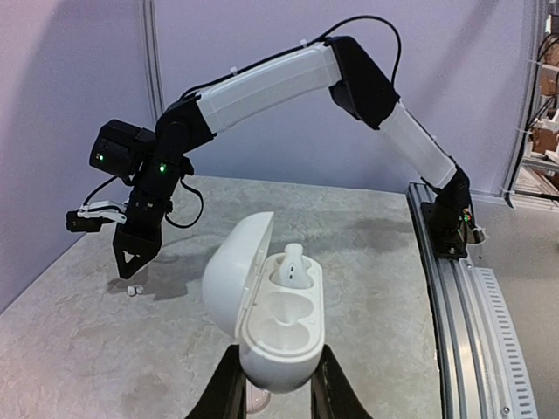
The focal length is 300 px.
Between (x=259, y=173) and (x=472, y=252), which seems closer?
(x=472, y=252)

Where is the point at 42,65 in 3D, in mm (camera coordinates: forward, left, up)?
(418, 468, 280)

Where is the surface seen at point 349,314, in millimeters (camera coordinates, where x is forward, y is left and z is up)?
(397, -104, -156)

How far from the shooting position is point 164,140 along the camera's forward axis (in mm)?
337

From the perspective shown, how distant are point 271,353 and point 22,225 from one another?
2.013 feet

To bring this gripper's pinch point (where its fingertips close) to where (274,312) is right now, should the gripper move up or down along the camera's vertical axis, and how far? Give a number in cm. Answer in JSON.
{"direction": "up", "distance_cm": 2.1}

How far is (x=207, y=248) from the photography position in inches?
21.32

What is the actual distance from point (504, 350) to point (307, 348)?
1.380 ft

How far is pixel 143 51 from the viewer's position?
71.7 centimetres

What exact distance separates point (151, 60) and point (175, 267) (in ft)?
2.026

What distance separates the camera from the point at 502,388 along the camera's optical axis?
251mm

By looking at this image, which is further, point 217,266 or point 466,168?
point 466,168

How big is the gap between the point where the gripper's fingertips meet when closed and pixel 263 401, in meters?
0.254

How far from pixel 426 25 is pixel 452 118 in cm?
23.6

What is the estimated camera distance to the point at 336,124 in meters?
0.722

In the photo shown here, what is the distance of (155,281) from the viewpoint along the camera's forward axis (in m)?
0.461

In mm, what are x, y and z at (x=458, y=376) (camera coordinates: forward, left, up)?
(285, -231, -217)

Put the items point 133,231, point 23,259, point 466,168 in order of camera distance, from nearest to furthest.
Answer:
point 133,231 → point 23,259 → point 466,168

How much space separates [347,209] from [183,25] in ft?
2.141

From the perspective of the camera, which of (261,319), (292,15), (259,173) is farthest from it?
(259,173)

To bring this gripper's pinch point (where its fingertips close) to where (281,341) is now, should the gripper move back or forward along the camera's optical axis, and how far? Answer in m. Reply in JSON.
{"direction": "back", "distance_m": 0.019}

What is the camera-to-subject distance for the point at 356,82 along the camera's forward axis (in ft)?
1.113

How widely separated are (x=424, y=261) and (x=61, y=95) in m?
0.798

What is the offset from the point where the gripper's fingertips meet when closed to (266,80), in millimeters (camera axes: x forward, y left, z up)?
(239, 13, 200)

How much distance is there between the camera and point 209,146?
85.2 centimetres

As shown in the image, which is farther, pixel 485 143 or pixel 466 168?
pixel 466 168

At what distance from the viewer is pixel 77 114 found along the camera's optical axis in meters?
0.540
